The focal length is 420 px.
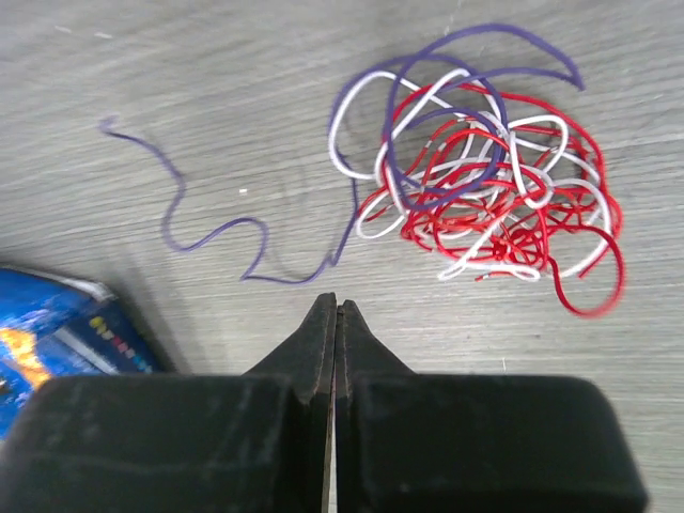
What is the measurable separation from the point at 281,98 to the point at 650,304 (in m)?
0.185

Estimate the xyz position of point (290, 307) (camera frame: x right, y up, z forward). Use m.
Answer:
(-0.030, -0.029, 0.237)

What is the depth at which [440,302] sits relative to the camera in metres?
0.210

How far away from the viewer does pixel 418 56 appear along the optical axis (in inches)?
6.24

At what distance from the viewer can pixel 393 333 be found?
22.7cm

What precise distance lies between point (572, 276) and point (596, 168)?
54 millimetres

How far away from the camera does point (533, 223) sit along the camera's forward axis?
17.4 cm

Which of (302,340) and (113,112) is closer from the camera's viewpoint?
(302,340)

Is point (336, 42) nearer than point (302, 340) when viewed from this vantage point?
No

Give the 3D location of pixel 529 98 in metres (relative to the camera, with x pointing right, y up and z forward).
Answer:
(0.067, 0.056, 0.149)

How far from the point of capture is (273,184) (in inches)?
7.92

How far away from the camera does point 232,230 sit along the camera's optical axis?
22.0cm

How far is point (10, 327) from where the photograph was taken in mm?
270

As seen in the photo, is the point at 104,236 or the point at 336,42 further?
the point at 104,236

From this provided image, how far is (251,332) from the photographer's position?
0.836 ft

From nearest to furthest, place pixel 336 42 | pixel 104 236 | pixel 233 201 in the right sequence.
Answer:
pixel 336 42 < pixel 233 201 < pixel 104 236

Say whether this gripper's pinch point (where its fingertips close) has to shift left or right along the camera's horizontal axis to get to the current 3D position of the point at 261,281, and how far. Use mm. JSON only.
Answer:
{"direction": "left", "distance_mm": 43}

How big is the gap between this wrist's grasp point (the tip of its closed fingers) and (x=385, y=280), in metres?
0.067

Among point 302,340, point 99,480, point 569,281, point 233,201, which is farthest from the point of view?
point 233,201

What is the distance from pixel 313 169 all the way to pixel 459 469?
0.567 feet

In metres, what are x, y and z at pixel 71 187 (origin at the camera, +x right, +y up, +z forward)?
(-0.154, 0.039, 0.234)

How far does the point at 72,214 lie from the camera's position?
244 millimetres

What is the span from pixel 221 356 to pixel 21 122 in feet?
0.566

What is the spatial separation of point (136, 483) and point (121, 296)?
271mm

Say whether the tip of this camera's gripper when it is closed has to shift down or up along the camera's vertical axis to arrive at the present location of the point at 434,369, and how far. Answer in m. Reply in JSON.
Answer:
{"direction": "down", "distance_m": 0.045}

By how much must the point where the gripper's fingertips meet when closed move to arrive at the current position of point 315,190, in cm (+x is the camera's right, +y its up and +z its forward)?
(-1.0, 4.9, 4.8)

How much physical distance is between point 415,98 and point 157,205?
0.484 ft
